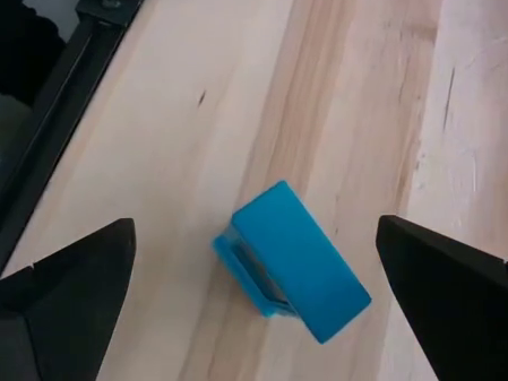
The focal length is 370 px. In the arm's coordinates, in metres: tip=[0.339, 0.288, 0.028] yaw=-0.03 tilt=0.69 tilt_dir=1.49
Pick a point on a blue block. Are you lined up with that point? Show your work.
Blue block: at (299, 261)
Spot straight below the gripper: (267, 240)
Offset right in the picture ≈ 0.004 m
Offset up in the picture ≈ -0.009 m
Picture right, in the arm's axes = (cos(yaw), sin(yaw)) = (cos(-0.03), sin(-0.03)) = (1.000, -0.030)
Picture up, in the arm's axes = (-sin(yaw), cos(yaw)) = (0.030, 1.000)
Move = offset right * picture right + offset up * picture up = 0.004 * (1.000, -0.030) + (-0.009) * (0.030, 1.000) = (0.004, -0.009) m
Target = tip + move = (0.339, 0.288) + (0.004, -0.009) = (0.343, 0.279) m
Distance to move = sqrt(0.004^2 + (-0.009)^2) = 0.010 m
Lined up (within 0.02 m)? 0.010 < 0.02, so yes
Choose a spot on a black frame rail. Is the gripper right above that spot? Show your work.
Black frame rail: at (41, 167)
Spot straight below the gripper: (267, 240)
Offset right in the picture ≈ -0.084 m
Offset up in the picture ≈ 0.031 m
Picture right, in the arm's axes = (cos(yaw), sin(yaw)) = (cos(-0.03), sin(-0.03)) = (1.000, -0.030)
Picture up, in the arm's axes = (-sin(yaw), cos(yaw)) = (0.030, 1.000)
Move = offset right * picture right + offset up * picture up = -0.084 * (1.000, -0.030) + 0.031 * (0.030, 1.000) = (-0.083, 0.034) m
Target = tip + move = (0.339, 0.288) + (-0.083, 0.034) = (0.256, 0.322) m
Distance to move = sqrt((-0.083)^2 + 0.034^2) = 0.090 m
Lined up (within 0.02 m)? 0.090 >= 0.02, so no
